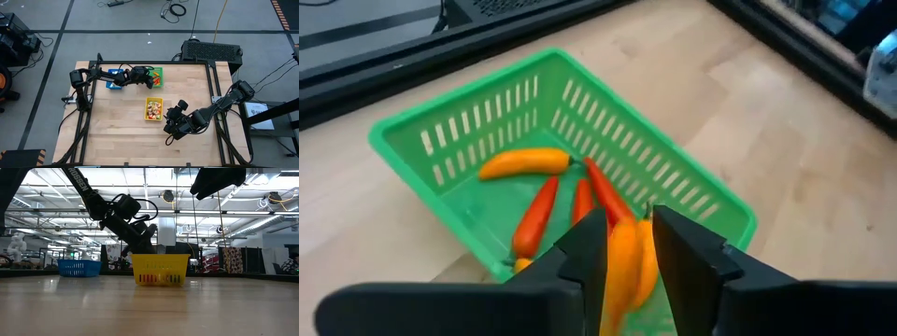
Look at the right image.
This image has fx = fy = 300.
### How far up or down in the gripper frame must the TCP shift to be aligned with the basket located at x=561, y=140?
Up 0.4cm

### How far left or right should I steer the arm to line up with the basket located at x=561, y=140?
Left 3.8cm

### What's the approach-axis offset to the basket located at x=561, y=140 from the fingertips?
10.6cm

